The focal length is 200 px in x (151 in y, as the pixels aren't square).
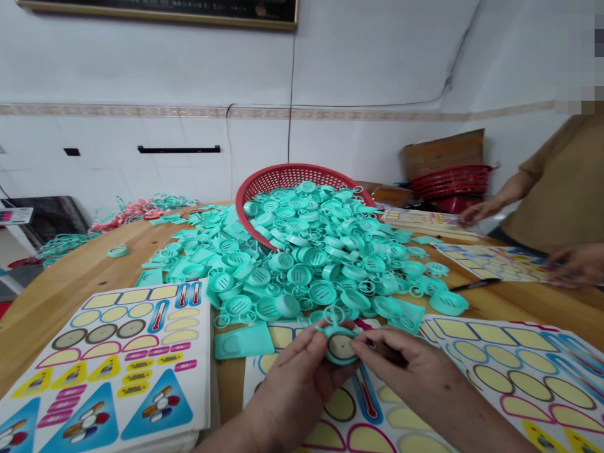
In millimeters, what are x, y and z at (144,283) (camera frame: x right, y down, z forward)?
(-343, 165, 370)

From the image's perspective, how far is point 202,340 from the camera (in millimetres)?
249

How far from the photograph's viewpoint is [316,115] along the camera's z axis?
4.856 ft

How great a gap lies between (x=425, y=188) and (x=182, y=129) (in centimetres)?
191.3

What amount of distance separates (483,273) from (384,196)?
112.2cm

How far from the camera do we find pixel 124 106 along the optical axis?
1.076 metres

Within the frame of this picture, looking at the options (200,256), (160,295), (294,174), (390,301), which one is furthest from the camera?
(294,174)

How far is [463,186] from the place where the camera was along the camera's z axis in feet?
5.537

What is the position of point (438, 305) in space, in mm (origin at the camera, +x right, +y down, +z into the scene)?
(249, 197, 415)

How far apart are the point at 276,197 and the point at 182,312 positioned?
413 millimetres

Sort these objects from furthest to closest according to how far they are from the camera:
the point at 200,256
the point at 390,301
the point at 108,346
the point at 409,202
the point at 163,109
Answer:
the point at 409,202
the point at 163,109
the point at 200,256
the point at 390,301
the point at 108,346

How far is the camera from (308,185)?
1.955ft

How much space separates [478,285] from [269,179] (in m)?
0.608

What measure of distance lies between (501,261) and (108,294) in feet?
3.158

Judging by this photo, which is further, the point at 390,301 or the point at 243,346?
the point at 390,301

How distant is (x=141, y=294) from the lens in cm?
31.5

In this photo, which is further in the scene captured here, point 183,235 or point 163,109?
point 163,109

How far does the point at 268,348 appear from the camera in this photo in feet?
0.897

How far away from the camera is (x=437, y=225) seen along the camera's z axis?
82.7cm

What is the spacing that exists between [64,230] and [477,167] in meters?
3.201

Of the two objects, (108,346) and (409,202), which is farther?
(409,202)

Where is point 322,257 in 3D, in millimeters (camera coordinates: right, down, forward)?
(38, 85, 415)

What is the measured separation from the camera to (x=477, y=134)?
1578mm
